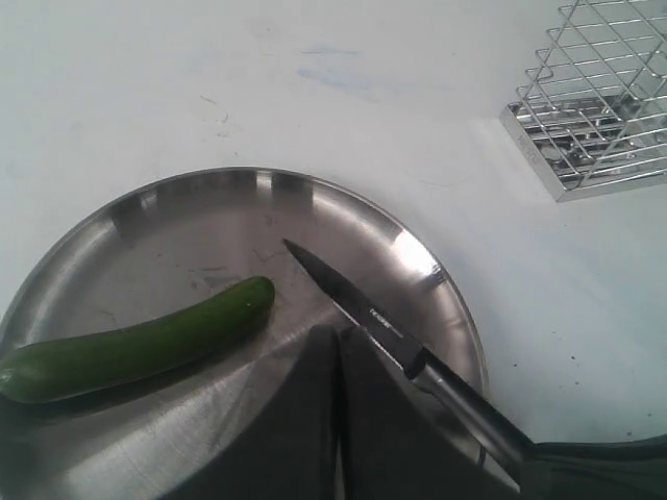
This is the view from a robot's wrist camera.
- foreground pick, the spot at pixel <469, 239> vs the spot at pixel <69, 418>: spot at pixel <69, 418>
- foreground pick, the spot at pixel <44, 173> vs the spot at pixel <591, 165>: spot at pixel <44, 173>
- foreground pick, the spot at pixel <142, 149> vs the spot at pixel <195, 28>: spot at pixel <142, 149>
